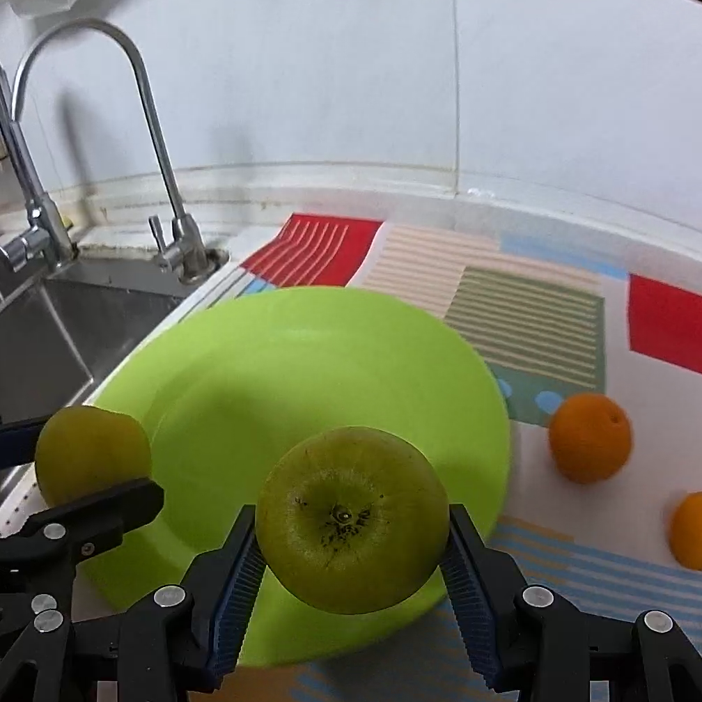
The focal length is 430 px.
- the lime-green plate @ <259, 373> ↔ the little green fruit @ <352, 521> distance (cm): 15.9
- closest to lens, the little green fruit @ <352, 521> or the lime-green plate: little green fruit
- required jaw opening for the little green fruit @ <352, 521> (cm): 4.6
